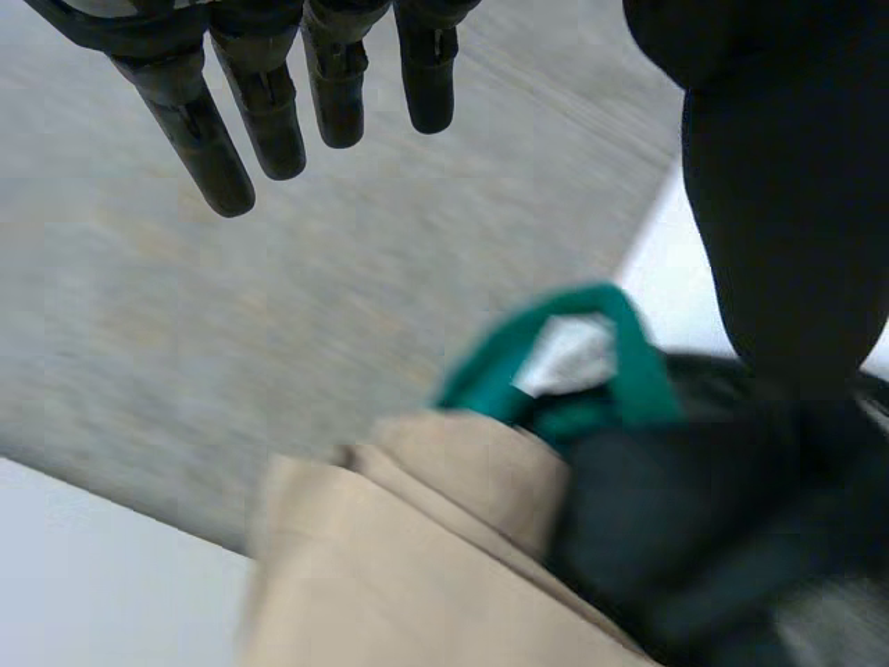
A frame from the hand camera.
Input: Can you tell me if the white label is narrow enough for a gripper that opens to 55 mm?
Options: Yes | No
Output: Yes
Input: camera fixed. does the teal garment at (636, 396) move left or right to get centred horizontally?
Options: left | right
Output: left
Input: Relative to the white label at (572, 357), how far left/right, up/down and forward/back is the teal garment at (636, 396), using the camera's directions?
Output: Right: 17 mm, down: 14 mm, back: 34 mm.
